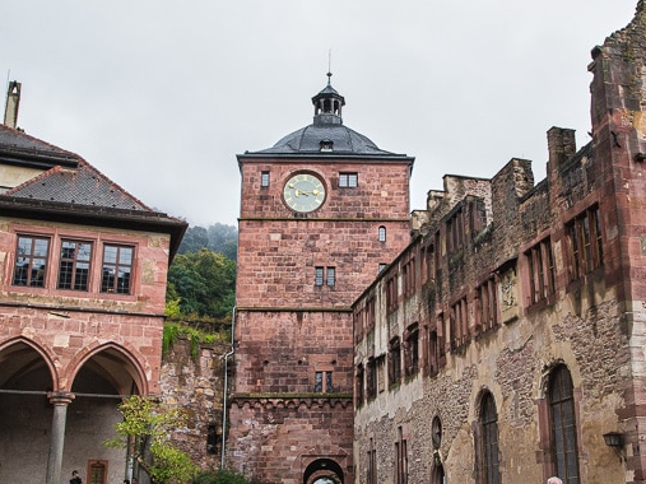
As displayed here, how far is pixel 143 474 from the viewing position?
1004 inches

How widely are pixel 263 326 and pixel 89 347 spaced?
17404 mm

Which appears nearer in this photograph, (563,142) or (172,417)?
(563,142)

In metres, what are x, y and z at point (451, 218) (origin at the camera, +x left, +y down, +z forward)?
(-4.28, -0.78, 28.09)

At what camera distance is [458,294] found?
2672 centimetres

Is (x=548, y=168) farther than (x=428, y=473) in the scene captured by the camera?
No

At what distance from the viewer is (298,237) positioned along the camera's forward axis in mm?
43779

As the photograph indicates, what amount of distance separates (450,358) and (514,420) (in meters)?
5.55

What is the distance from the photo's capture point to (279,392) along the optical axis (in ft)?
135

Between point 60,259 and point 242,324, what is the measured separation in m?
17.0

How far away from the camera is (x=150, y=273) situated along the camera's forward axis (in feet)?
87.2

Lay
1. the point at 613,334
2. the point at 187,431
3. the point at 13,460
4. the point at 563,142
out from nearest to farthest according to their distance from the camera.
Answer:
1. the point at 613,334
2. the point at 563,142
3. the point at 13,460
4. the point at 187,431

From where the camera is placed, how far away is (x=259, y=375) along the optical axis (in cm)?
4133

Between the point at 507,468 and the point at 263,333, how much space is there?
2166 cm

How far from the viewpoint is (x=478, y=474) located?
23896 millimetres

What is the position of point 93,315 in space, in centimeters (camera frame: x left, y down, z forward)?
(678, 218, 2554)

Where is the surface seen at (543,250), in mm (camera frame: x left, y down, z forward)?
(-5518, 206, 20996)

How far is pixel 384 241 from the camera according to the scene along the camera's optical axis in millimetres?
43845

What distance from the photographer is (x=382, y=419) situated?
35.2 metres

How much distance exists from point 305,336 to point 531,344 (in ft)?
71.3

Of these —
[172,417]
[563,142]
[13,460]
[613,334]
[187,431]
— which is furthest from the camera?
[187,431]

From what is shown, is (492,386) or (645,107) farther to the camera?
(492,386)

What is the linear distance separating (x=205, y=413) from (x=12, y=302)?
17656 mm
